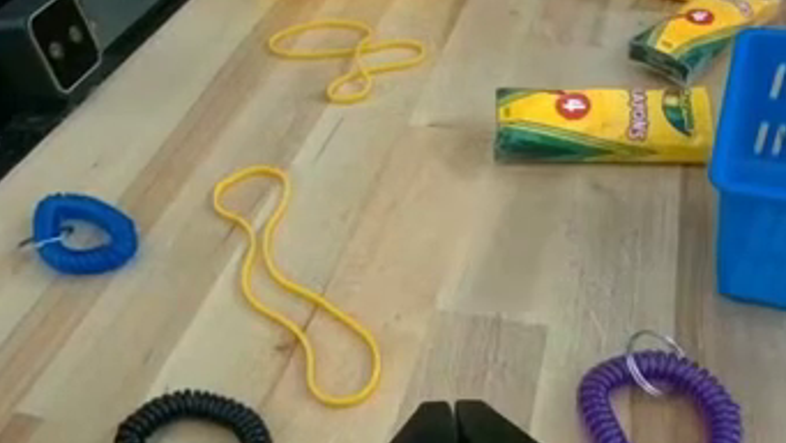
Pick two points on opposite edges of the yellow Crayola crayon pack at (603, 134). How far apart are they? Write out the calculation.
Actual span ≈ 3.2 cm
Opposite edges: (603, 91), (603, 160)
Apparent span = 160 - 91 = 69 px
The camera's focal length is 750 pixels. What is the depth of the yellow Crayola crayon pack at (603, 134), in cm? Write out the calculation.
Depth = focal length · actual span / apparent span = 750 · 3.2 / 69 = 34.8 cm
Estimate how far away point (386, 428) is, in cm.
25.7
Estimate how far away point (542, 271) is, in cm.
30.2
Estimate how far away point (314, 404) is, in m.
0.267
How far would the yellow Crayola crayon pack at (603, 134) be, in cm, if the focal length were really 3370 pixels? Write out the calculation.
Depth = focal length · actual span / apparent span = 3370 · 3.2 / 69 = 156.3 cm
